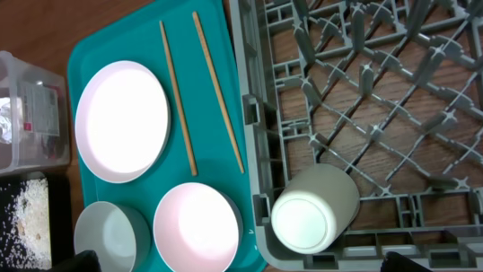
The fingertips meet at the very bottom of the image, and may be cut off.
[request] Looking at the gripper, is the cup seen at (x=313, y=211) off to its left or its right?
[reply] right
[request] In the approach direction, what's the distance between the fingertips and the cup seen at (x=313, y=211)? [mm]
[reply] 126
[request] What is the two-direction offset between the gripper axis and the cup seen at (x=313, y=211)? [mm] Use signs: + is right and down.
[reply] (60, 64)
